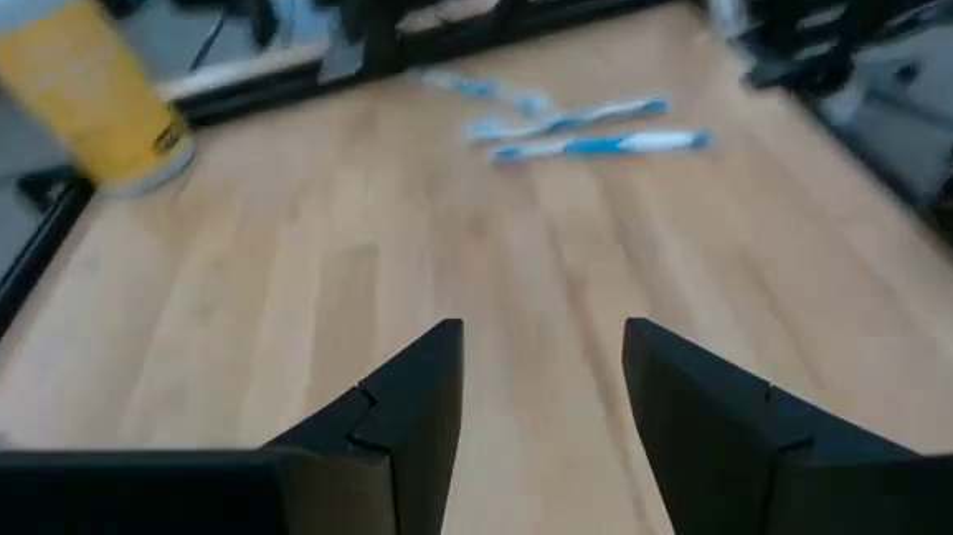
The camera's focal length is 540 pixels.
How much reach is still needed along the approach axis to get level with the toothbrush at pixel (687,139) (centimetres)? 35.0
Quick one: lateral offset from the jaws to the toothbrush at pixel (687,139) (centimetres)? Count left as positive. -15.2
